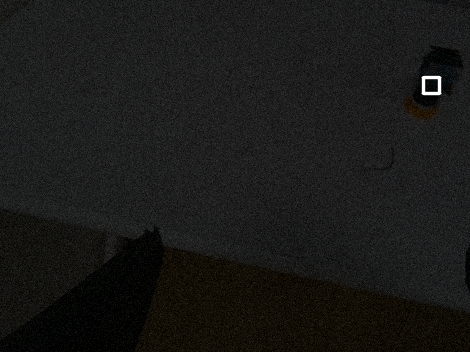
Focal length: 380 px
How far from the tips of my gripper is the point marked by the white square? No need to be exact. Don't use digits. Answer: Thirty-five centimetres
